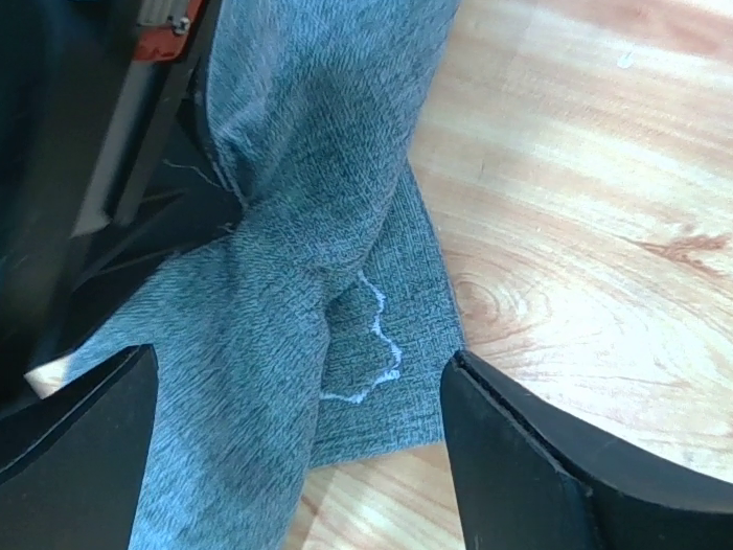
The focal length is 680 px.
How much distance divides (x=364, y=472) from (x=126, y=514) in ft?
0.321

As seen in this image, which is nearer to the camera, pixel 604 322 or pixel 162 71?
pixel 162 71

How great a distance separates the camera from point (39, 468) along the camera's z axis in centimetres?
8.3

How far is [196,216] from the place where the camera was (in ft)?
0.547

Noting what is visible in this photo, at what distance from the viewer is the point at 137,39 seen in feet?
0.238

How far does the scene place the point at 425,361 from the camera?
0.205m

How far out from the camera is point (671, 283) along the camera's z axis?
208 mm

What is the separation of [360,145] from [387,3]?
0.036 m

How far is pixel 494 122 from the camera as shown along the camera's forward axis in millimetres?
216

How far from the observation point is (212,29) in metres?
0.089

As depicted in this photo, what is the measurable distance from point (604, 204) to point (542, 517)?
142mm

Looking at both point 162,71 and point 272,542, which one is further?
point 272,542

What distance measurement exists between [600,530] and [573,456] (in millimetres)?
18

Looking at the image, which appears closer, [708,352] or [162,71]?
[162,71]

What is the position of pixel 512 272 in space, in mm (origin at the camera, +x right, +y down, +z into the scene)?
(44, -1, 211)

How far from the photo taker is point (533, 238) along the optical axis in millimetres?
212

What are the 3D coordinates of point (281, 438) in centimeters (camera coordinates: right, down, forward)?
(-2.4, 4.6, 18.6)
